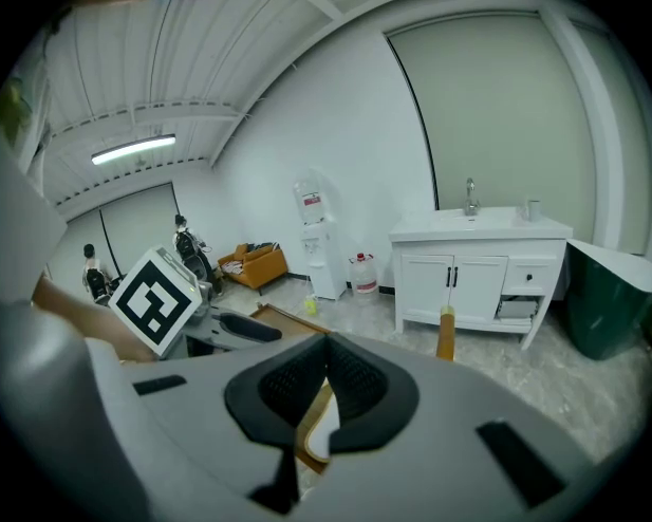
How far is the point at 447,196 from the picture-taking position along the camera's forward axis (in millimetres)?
1038

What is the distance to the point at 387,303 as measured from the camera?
149.1cm

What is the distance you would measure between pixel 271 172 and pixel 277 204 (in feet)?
1.488

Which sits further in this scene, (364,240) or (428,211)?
(364,240)

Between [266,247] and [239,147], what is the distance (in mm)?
1829

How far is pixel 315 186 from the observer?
5.008 feet

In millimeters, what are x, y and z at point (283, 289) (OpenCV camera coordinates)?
(-640, 427, 2354)

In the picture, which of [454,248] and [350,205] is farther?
[350,205]

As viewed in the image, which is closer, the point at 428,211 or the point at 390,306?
the point at 428,211

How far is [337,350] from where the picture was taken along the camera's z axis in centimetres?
9.5

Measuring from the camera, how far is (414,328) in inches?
44.41

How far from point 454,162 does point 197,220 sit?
14.623 ft

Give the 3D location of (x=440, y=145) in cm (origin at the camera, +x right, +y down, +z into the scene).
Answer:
(88.9, -89.4, 90.3)

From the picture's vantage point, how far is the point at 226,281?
3.236 meters

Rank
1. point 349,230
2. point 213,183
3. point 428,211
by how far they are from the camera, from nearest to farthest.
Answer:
point 428,211, point 349,230, point 213,183

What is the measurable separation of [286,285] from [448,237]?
2195 millimetres

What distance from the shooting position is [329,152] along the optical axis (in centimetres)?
138.2

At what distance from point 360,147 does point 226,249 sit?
144.04 inches

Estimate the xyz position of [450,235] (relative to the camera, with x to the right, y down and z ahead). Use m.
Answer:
(0.611, -0.123, 0.657)

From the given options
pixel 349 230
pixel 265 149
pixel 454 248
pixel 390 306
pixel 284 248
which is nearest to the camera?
pixel 454 248

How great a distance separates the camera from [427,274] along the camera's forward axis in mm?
832

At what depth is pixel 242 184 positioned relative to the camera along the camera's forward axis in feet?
8.145

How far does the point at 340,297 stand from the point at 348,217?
2.952 ft
